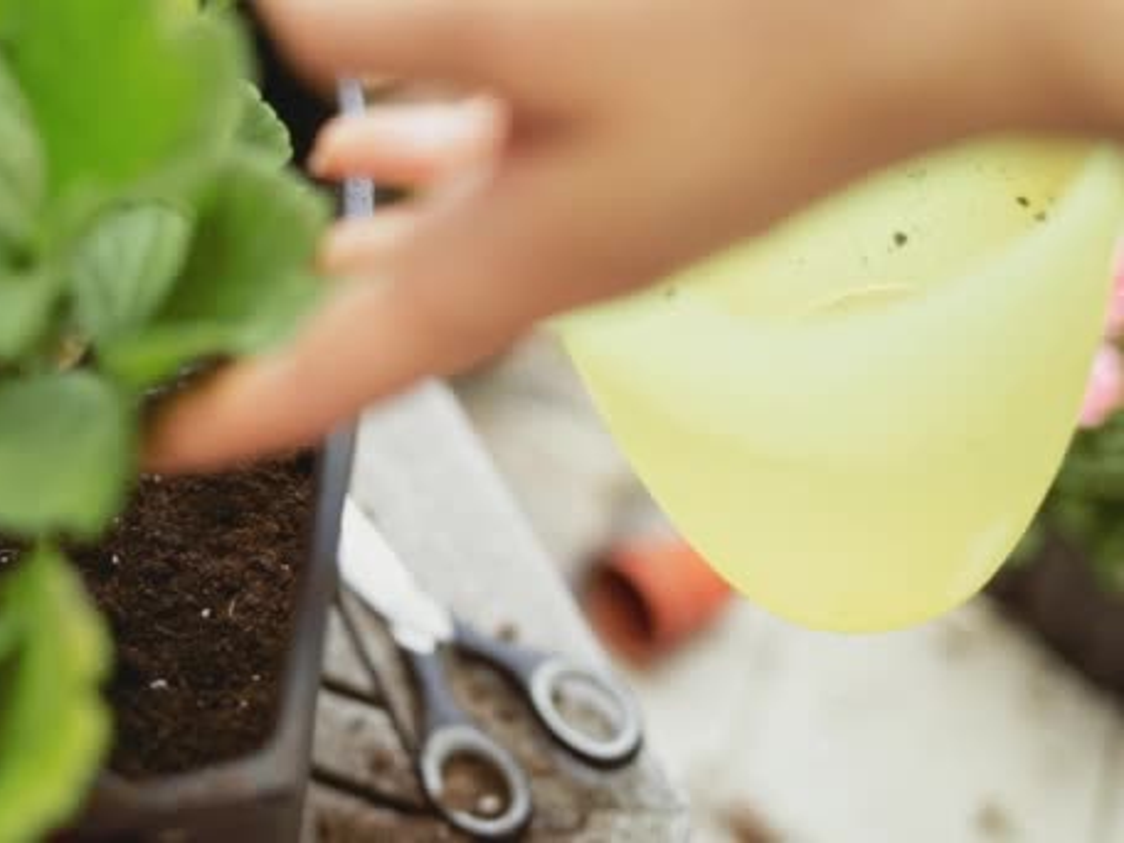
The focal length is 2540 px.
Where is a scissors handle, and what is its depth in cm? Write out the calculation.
Position in the image: (568, 693)
Endpoints: (459, 624), (639, 750)
Size in pixels = √((639 - 459)² + (750 - 624)²) = 220 px
Actual size ≈ 7.7 cm
Depth = focal length · actual size / size in pixels = 2540 · 7.7 / 220 = 88.9 cm
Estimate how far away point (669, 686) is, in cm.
140.2
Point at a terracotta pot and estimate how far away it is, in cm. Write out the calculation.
Position in the image: (651, 597)
Endpoints: (585, 612), (720, 580)
Size in pixels = √((720 - 585)² + (612 - 580)²) = 139 px
Actual size ≈ 7.7 cm
Depth = focal length · actual size / size in pixels = 2540 · 7.7 / 139 = 140.7 cm
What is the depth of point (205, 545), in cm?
75.3
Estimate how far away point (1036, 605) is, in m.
1.419
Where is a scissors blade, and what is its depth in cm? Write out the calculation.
Position in the image: (390, 585)
Endpoints: (343, 506), (435, 644)
Size in pixels = √((435 - 343)² + (644 - 506)²) = 166 px
Actual size ≈ 5.8 cm
Depth = focal length · actual size / size in pixels = 2540 · 5.8 / 166 = 88.7 cm
